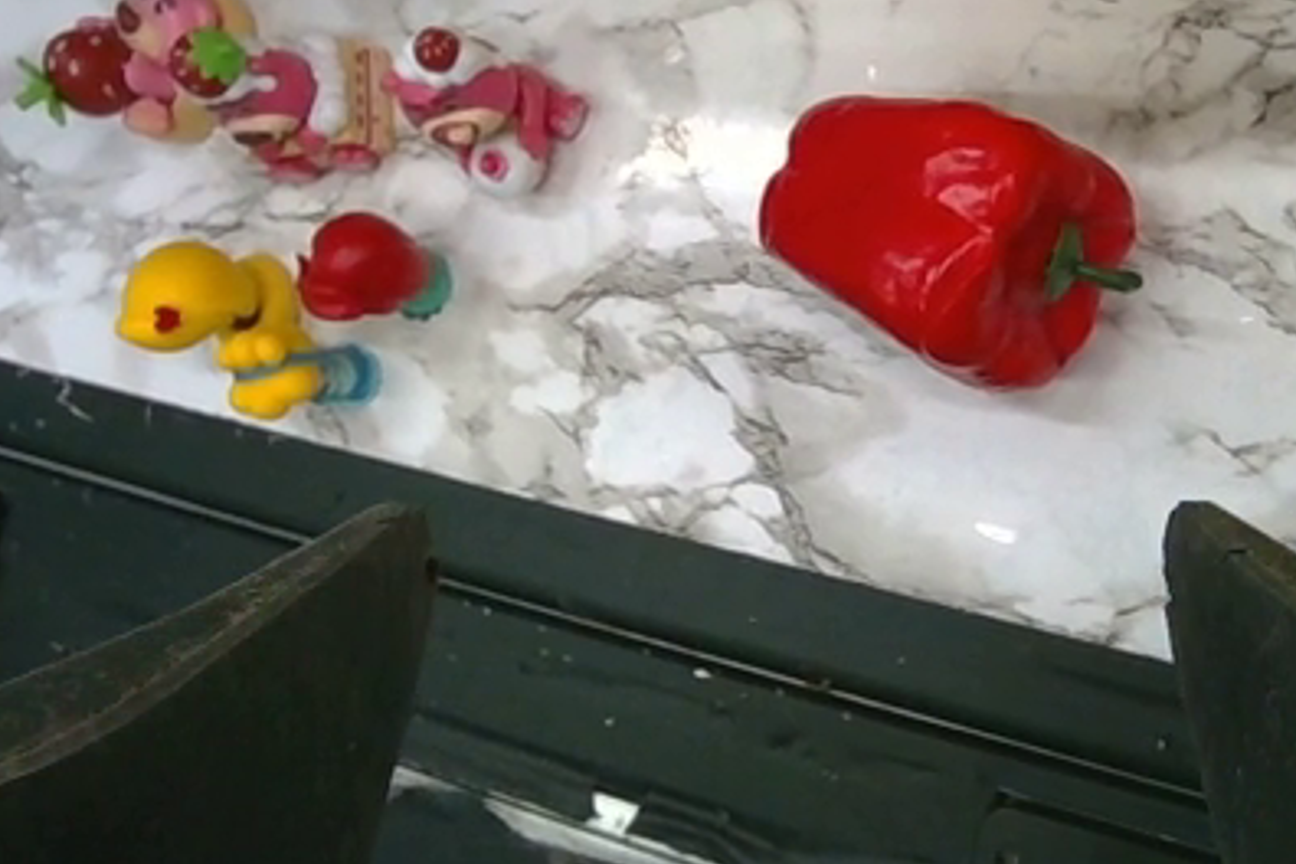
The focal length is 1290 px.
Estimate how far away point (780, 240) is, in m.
0.346
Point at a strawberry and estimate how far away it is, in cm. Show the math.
Pixel: (83, 67)
Opposite edges: (67, 30), (78, 111)
Span in the image = √((78 - 67)² + (111 - 30)²) = 82 px
Physical span ≈ 2.7 cm
Depth = focal length · physical span / span in the image = 1290 · 2.7 / 82 = 42.5 cm
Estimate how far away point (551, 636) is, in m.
0.421
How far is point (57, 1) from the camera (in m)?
0.510
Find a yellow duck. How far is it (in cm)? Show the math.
Pixel: (191, 296)
Opposite edges: (141, 262), (357, 397)
Span in the image = √((357 - 141)² + (397 - 262)²) = 255 px
Physical span ≈ 8.1 cm
Depth = focal length · physical span / span in the image = 1290 · 8.1 / 255 = 41.0 cm
